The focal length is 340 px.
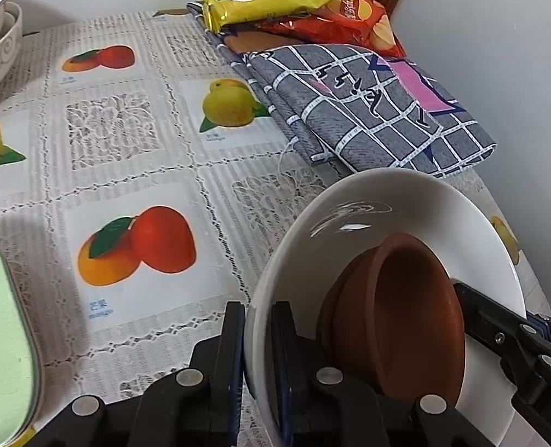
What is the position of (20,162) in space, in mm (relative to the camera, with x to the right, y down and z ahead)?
(-209, -51, 216)

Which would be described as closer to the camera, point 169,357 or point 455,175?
point 169,357

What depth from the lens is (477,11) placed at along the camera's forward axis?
1.288 ft

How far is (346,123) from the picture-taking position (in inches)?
10.46

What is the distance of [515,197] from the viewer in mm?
451

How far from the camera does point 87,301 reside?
188 mm

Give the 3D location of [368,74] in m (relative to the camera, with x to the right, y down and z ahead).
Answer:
(0.105, -0.166, 0.340)

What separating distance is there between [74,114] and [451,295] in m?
0.314

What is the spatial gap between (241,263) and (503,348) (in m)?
0.175

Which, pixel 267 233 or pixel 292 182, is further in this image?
pixel 292 182

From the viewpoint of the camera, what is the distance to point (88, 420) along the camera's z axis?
0.184 feet

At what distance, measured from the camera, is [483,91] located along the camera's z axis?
44.6 centimetres

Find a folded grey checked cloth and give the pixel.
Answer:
[372,109]

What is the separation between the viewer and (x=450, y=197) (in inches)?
4.95

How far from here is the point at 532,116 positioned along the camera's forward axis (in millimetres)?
383

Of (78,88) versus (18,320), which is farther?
(78,88)

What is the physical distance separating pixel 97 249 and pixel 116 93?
6.48 inches

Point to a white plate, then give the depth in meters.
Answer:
(399, 218), 0.134 meters

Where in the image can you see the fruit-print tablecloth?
(131, 152)

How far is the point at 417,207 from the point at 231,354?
94 mm
